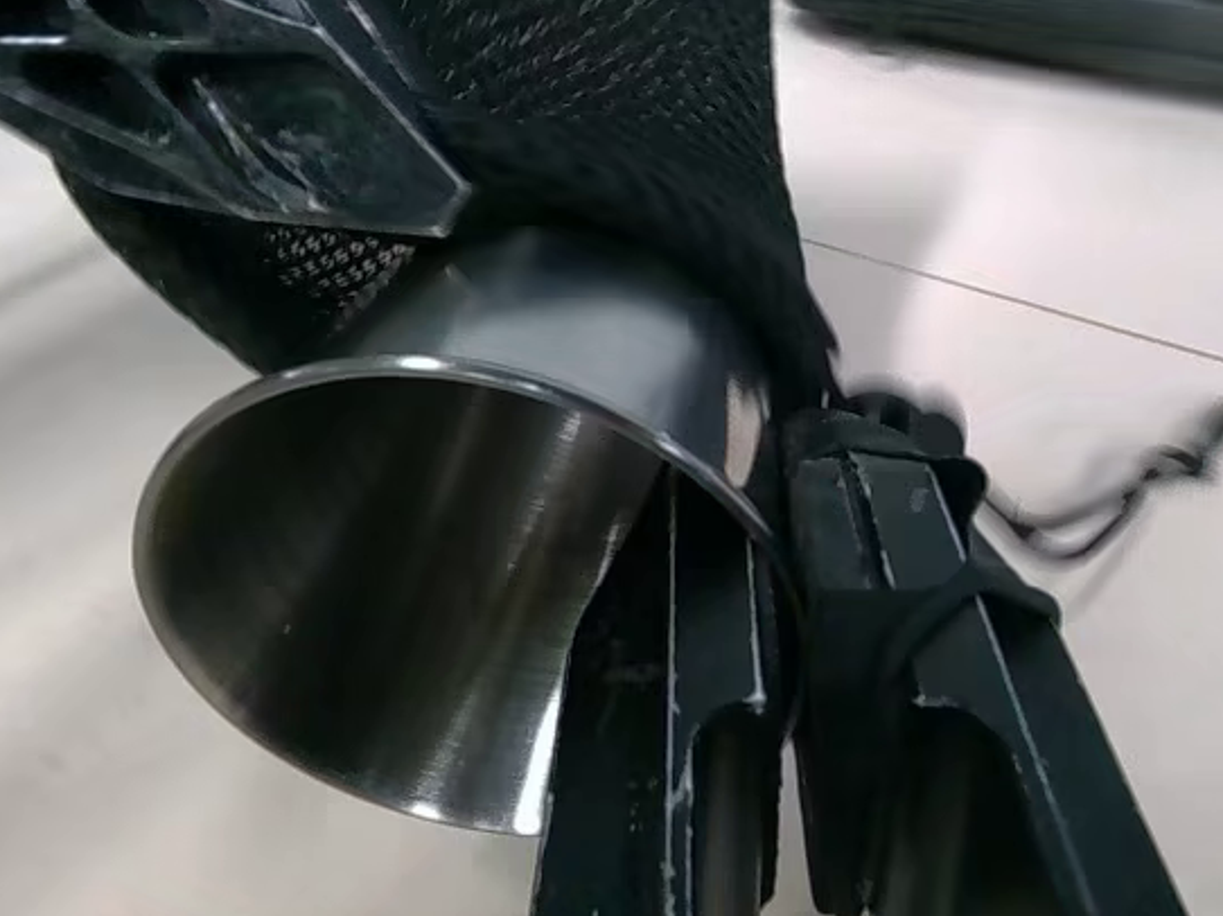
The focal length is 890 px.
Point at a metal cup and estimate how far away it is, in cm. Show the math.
Position in the image: (323, 576)
Opposite edges: (266, 746), (657, 267)
Apparent span = √((657 − 266)² + (746 − 267)²) = 618 px
Real span ≈ 6.0 cm
Distance from the camera = focal length × real span / apparent span = 890 × 6.0 / 618 = 8.6 cm
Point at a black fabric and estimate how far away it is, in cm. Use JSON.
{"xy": [585, 5], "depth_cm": 11.3}
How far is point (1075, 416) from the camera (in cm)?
18.7
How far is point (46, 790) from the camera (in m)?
0.122
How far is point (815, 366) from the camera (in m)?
0.093
